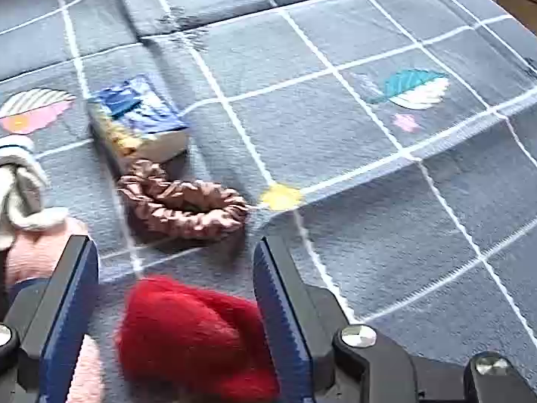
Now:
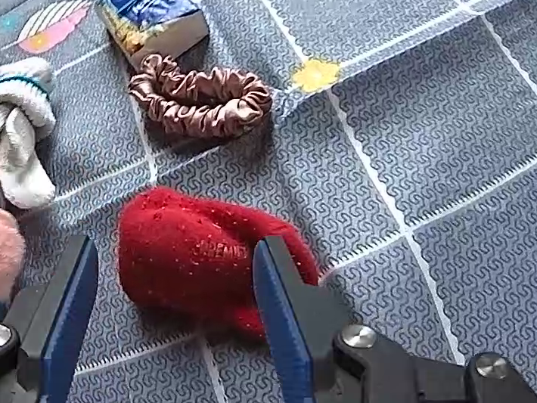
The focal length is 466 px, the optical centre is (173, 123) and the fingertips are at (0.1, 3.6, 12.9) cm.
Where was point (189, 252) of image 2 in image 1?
[194, 330]
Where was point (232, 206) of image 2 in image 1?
[225, 295]
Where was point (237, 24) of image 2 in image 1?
[214, 144]
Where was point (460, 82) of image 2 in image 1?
[397, 213]
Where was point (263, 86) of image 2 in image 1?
[242, 201]
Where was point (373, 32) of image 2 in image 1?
[329, 166]
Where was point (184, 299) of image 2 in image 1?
[175, 371]
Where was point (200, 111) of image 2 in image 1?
[185, 216]
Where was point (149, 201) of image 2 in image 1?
[154, 285]
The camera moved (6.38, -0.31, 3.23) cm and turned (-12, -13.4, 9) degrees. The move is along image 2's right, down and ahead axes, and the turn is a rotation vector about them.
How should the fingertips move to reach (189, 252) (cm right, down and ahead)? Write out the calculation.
In image 1: (194, 330)
Lens distortion: large, but it mostly cancels out here
Without the rotation = (194, 330) rotated by (12, 13.4, -9) degrees = (326, 214)
Disparity in x = 326 − 189 = 137 px
Pixels from centre = 326 − 173 = 153 px
Depth = (focal length × move right − pixels from centre × move ahead) / disparity = (466 × 6.38 − 153 × 3.23) / 137 = (2973.08 − 494.19) / 137 = 2478.89 / 137 = 18.1 cm
Right of the camera = (x − centre x) × depth / focal length = (189 − 173) × 18.1 / 466 = 0.6 cm
Down from the camera = (y − centre y) × depth / focal length = (252 − 123) × 18.1 / 466 = 5.0 cm
From the fingertips = (right, down, depth) − fingertips = (0.6, 5.0, 18.1) − (0.1, 3.6, 12.9) = (0.5, 1.4, 5.2) cm
If I closed now, would that point be between the fingertips? no
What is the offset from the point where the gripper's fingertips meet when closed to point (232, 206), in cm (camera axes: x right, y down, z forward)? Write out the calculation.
In image 1: (225, 295)
Lens distortion: small
Without the rotation = (225, 295) rotated by (12, 13.4, -9) degrees = (354, 179)
Disparity in x = 354 − 232 = 122 px
Pixels from centre = 354 − 173 = 181 px
Depth = (focal length × move right − pixels from centre × move ahead) / disparity = (466 × 6.38 − 181 × 3.23) / 122 = (2973.08 − 584.63) / 122 = 2388.45 / 122 = 19.6 cm
Right of the camera = (x − centre x) × depth / focal length = (232 − 173) × 19.6 / 466 = 2.5 cm
Down from the camera = (y − centre y) × depth / focal length = (206 − 123) × 19.6 / 466 = 3.5 cm
From the fingertips = (right, down, depth) − fingertips = (2.5, 3.5, 19.6) − (0.1, 3.6, 12.9) = (2.4, -0.1, 6.7) cm
If I closed now, would that point be between the fingertips? no
